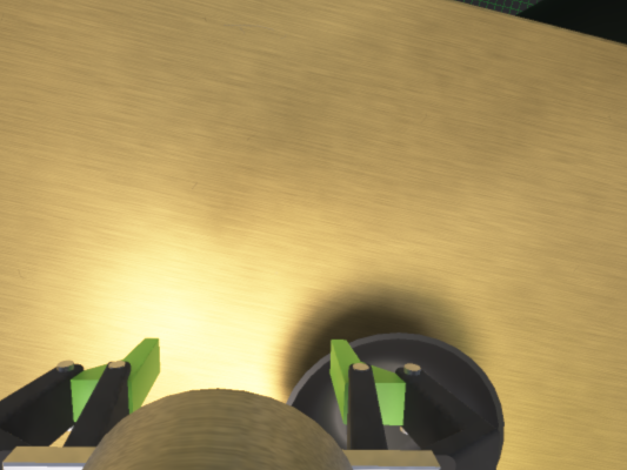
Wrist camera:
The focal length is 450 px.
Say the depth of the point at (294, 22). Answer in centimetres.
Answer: 21.6
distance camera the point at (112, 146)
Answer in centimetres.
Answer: 21.4
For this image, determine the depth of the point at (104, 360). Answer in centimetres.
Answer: 23.1
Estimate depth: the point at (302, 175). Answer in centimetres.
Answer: 22.8
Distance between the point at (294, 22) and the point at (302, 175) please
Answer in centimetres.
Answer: 7.2
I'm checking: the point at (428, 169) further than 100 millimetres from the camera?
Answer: yes
